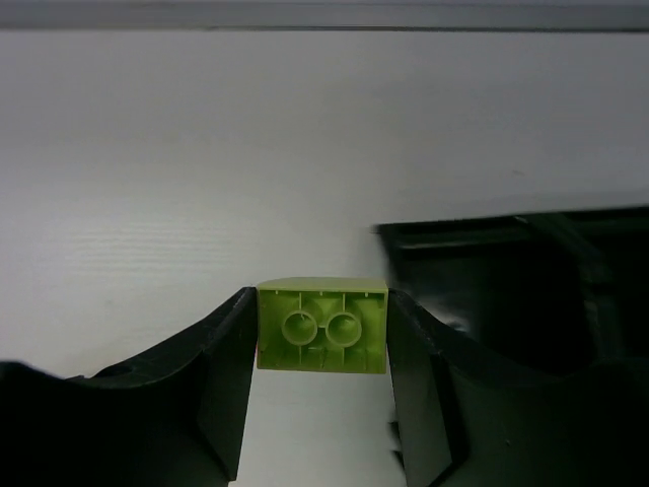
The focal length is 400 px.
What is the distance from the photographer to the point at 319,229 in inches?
12.06

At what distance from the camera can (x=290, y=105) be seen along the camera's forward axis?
1.041ft

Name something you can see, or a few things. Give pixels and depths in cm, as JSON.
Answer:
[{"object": "lime green lego", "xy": [322, 327], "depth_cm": 13.8}]

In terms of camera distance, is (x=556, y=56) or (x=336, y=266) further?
(x=556, y=56)

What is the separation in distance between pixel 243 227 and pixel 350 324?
183 millimetres

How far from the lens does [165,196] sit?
0.302 m

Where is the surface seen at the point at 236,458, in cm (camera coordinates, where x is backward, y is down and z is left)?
(-10.9, 5.9, 2.3)

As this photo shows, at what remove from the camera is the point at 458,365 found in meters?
0.076

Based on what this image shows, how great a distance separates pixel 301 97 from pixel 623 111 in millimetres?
272

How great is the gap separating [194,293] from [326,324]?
187 millimetres

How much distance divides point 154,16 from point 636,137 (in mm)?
413

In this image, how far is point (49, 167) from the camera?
11.81 inches

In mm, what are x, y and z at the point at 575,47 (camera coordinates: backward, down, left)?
(-339, -167, -218)

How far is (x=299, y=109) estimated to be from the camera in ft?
1.041

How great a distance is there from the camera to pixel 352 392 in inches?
11.52

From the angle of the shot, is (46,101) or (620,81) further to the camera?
(620,81)

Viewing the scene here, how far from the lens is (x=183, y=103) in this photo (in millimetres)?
312

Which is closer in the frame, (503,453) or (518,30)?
(503,453)
